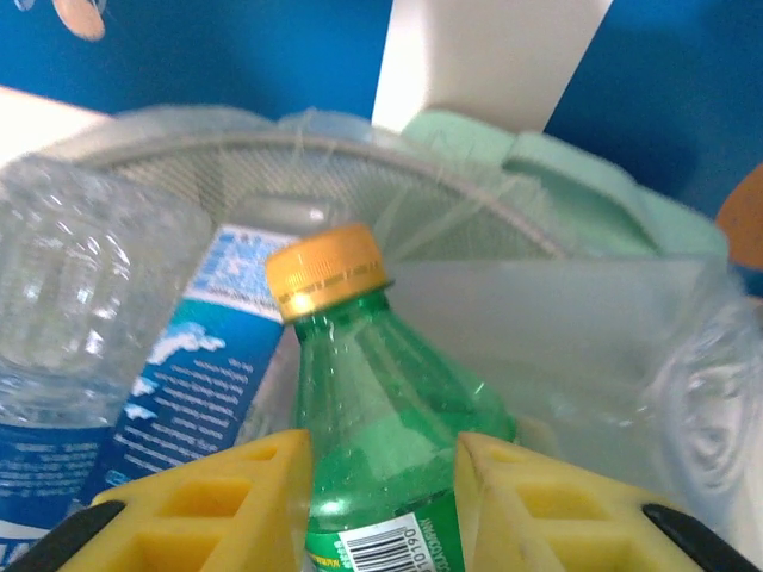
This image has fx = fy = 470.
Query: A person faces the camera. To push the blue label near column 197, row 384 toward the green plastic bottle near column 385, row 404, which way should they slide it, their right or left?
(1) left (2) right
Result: 1
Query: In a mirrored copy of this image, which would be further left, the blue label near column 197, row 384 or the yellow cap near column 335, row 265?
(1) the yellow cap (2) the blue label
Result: 1
